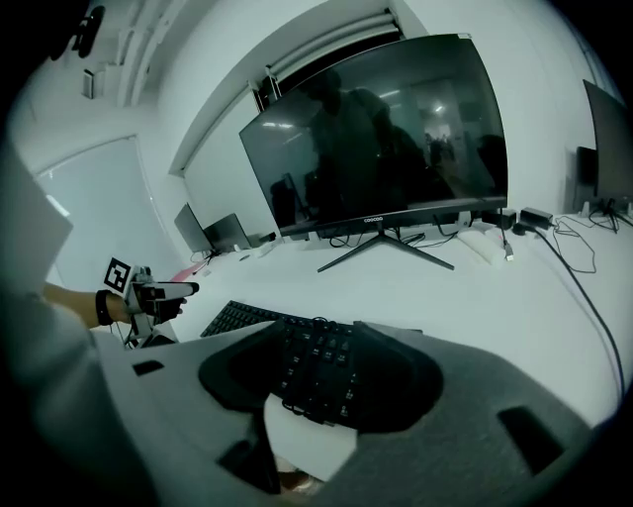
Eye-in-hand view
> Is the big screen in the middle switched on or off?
It looks switched off, with a dark screen that reflects the room.
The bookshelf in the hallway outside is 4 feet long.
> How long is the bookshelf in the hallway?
4 feet
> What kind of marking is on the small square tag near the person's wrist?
It has a blocky black-and-white pattern, like a fiducial marker.
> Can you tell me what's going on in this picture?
It's a fisheye view of a white office desk with a large dark monitor, keyboards and cables, while a hand on the left holds a device bearing a square marker.
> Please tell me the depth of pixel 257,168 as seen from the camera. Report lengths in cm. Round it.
Approx. 40 cm.
